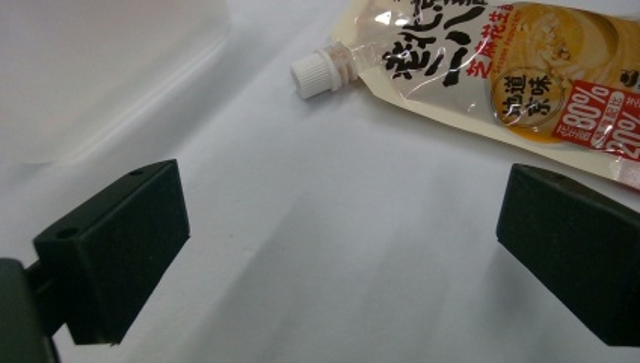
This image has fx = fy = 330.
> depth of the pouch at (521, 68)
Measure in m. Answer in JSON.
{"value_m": 0.129}
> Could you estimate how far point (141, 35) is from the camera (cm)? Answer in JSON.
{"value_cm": 15.3}
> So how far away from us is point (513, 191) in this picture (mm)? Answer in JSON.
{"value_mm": 84}
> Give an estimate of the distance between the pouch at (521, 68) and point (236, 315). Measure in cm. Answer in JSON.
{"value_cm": 14.4}
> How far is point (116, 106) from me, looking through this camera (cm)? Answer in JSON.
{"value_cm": 16.3}
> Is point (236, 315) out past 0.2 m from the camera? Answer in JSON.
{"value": false}
